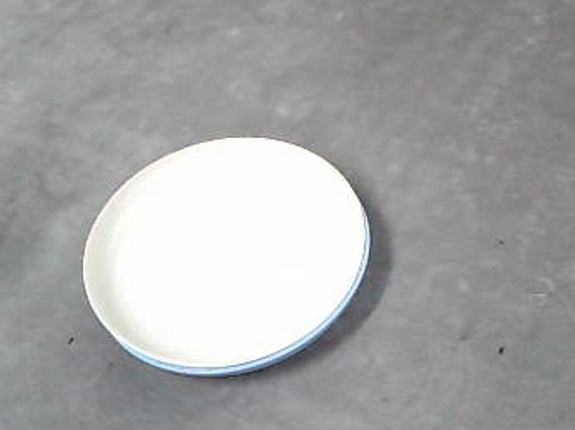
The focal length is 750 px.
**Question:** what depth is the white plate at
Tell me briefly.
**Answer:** That's 54.3 cm.

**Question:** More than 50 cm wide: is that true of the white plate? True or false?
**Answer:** false

